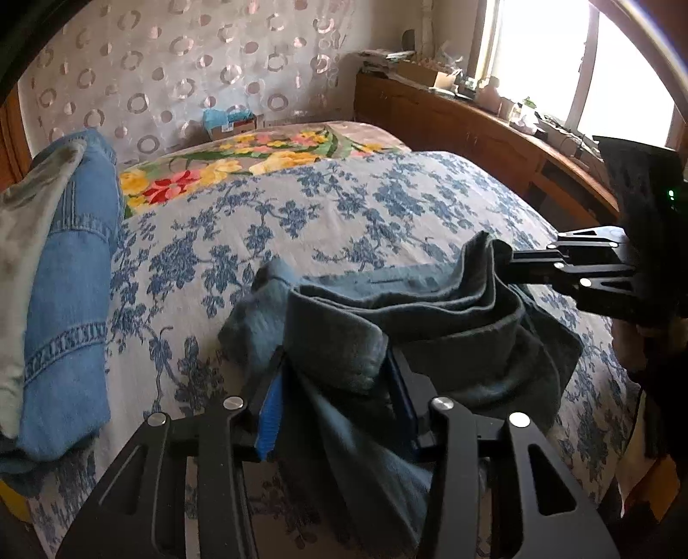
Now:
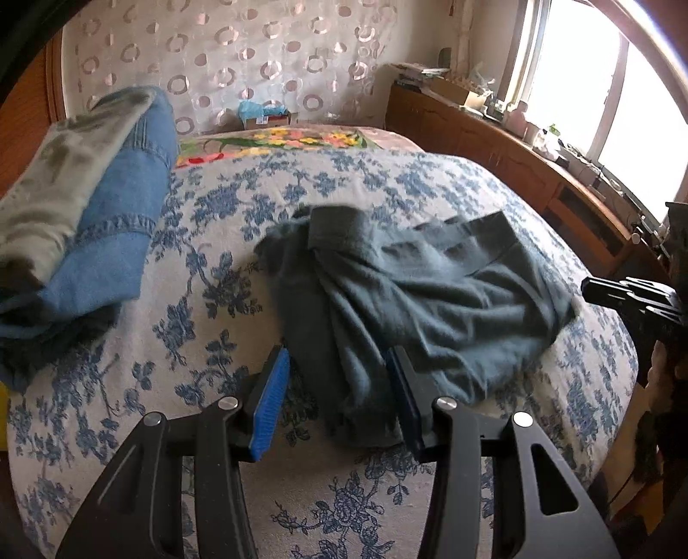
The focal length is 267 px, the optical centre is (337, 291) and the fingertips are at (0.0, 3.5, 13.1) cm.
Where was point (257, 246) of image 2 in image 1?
[223, 326]
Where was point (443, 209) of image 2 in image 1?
[434, 228]
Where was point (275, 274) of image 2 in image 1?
[246, 362]
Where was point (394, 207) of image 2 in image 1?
[377, 238]
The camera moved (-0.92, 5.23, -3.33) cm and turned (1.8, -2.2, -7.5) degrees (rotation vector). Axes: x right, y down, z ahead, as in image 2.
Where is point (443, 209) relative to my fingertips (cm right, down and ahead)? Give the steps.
Match in image 1: (434, 228)
Lens distortion: too large to triangulate
Estimated depth ≈ 27.0 cm
Right of the camera ≈ 11.8 cm
Down from the camera ≈ -9.1 cm
From the fingertips = (right, down, depth) - fingertips = (11.8, -9.1, 27.0) - (0.0, 3.5, 13.1) = (11.8, -12.6, 13.9) cm
Is that point where the fingertips would close? no
